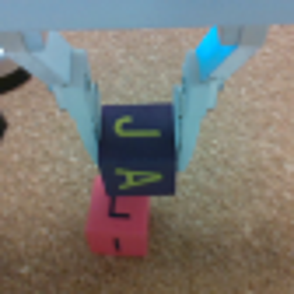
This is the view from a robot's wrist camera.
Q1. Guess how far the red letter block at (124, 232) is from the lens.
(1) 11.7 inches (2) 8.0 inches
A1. 2

